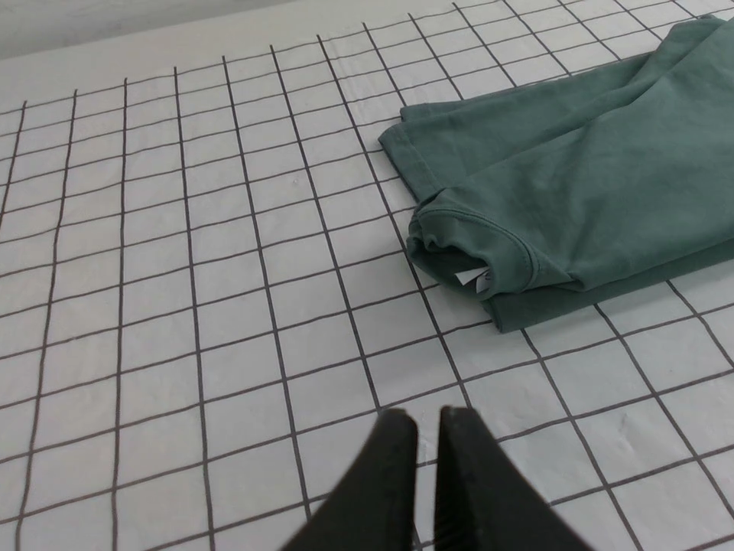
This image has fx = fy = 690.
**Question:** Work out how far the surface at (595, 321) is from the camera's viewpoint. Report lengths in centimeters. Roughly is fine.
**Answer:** 39

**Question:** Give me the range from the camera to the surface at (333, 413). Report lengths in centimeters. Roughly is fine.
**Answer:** 38

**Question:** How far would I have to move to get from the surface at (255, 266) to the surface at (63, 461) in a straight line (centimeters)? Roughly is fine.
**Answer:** 16

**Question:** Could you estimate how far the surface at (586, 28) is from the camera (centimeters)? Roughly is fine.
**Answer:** 62

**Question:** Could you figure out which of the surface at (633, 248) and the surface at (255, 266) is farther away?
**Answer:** surface at (255, 266)

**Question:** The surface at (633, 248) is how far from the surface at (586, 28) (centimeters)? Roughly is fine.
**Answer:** 33

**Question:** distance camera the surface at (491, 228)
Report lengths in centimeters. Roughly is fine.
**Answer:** 38

